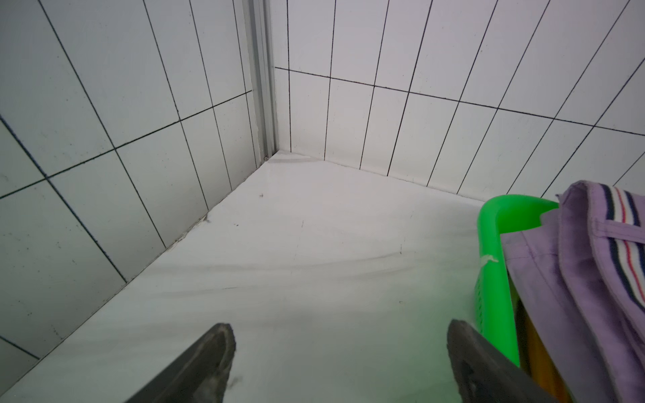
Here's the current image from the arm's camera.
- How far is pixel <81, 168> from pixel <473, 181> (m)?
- ~0.516 m
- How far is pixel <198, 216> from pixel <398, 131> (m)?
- ~0.357 m
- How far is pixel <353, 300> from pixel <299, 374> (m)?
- ~0.078 m
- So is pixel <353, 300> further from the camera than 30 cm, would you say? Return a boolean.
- false
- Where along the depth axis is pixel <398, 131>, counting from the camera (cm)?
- ~38.2 cm
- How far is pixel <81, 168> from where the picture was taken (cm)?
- ~21.9 cm
